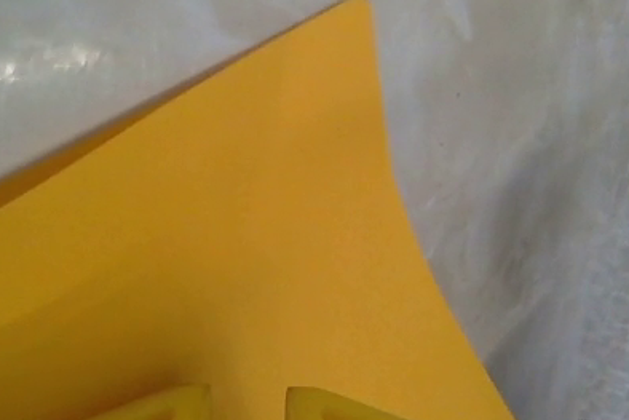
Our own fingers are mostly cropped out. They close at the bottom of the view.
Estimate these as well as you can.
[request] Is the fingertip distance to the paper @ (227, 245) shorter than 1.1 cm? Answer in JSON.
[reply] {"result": false}
